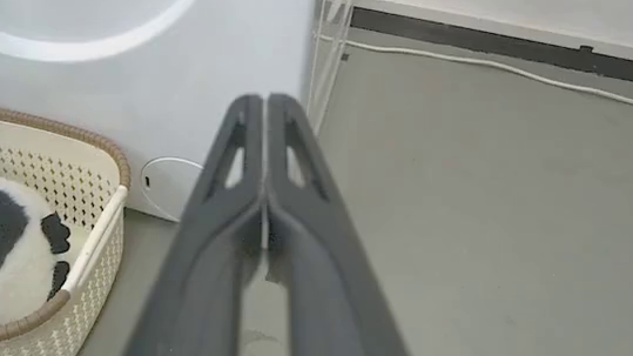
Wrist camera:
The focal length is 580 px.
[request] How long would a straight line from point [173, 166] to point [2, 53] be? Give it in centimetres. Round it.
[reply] As the crow flies, point [173, 166] to point [2, 53] is 21 centimetres.
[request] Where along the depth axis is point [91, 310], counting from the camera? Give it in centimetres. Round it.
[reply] The distance between the lens and point [91, 310] is 56 centimetres.
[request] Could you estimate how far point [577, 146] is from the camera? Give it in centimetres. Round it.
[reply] Point [577, 146] lies at roughly 91 centimetres from the camera.
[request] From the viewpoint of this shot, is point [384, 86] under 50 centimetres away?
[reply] nope
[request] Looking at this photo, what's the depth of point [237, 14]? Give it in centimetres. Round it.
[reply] The camera sees point [237, 14] at a depth of 45 centimetres.
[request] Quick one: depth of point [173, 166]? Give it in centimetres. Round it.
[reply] Along the camera's viewing axis, point [173, 166] is 61 centimetres out.
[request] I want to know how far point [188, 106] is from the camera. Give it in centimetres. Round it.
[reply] The z-distance from the camera to point [188, 106] is 54 centimetres.
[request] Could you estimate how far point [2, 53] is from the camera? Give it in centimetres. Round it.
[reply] Relative to the camera, point [2, 53] sits at a depth of 55 centimetres.
